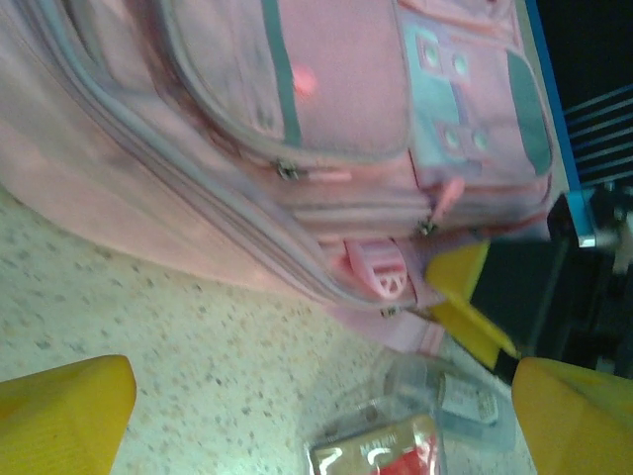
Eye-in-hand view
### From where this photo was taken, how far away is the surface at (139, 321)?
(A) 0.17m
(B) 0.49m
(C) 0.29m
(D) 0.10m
(A)

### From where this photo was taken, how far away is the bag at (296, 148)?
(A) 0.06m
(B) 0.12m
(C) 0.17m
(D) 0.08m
(C)

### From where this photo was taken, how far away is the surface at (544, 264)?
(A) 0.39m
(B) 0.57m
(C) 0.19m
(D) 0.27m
(C)

